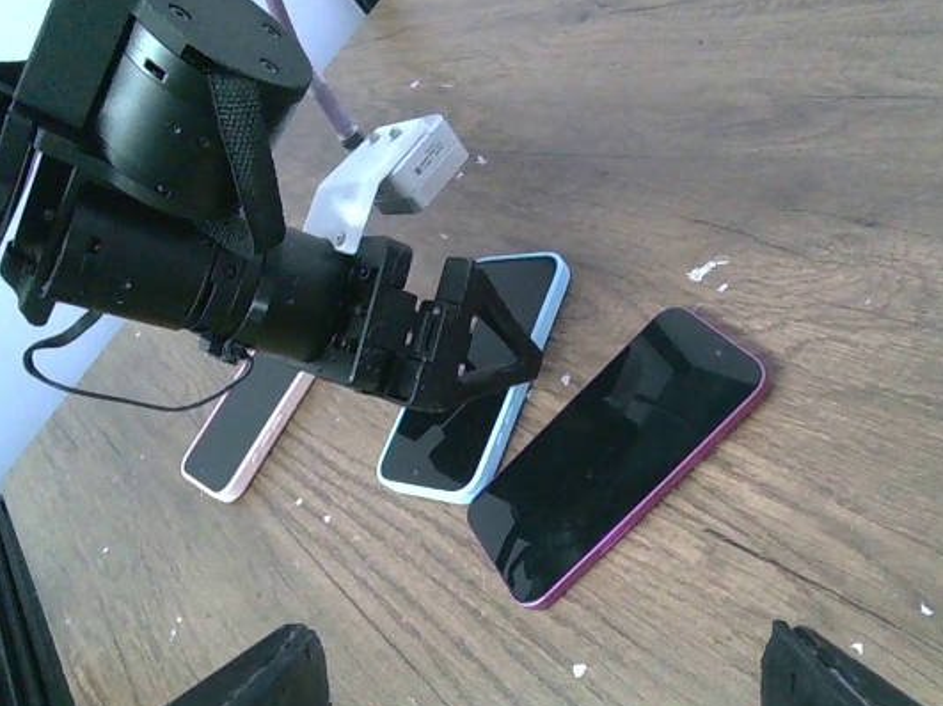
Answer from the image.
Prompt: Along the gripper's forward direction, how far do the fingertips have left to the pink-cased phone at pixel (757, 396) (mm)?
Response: ~194 mm

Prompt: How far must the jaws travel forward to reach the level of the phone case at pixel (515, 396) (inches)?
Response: ~10.2 in

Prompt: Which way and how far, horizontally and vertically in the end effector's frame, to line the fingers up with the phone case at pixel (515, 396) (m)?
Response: left 0.015 m, then down 0.070 m

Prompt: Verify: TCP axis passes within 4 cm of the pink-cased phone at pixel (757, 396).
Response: nope

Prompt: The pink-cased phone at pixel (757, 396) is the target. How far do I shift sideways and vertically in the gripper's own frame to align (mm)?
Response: right 88 mm, then down 42 mm

